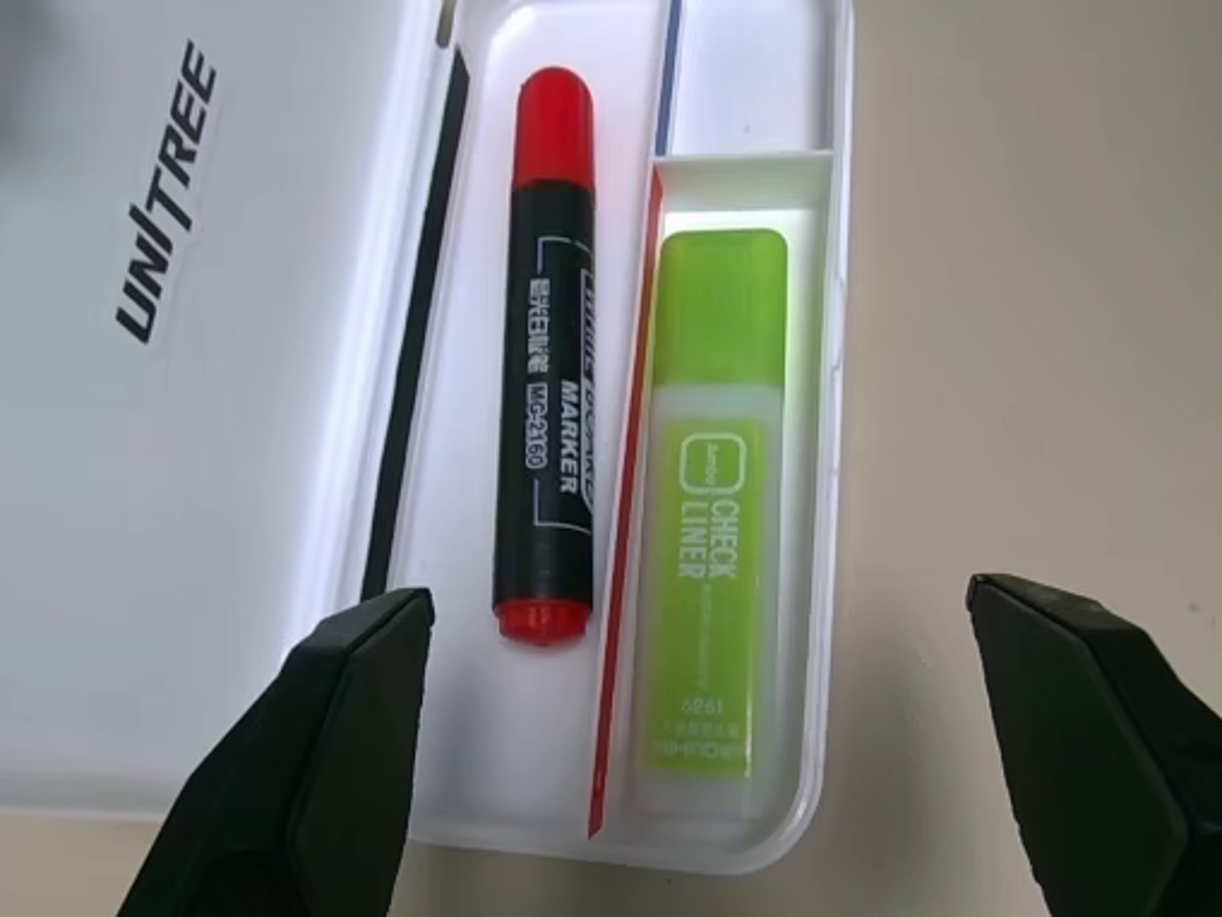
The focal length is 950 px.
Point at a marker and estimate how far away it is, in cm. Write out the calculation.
Position in the image: (543, 541)
Edge pixels: (505, 355), (594, 357)
Span in pixels = sqrt((594 - 505)**2 + (357 - 355)**2) = 89 px
Real span ~ 1.7 cm
Distance from the camera = focal length * real span / span in pixels = 950 * 1.7 / 89 = 18.1 cm
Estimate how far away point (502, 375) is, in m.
0.185
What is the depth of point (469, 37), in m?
0.215
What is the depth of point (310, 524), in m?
0.173
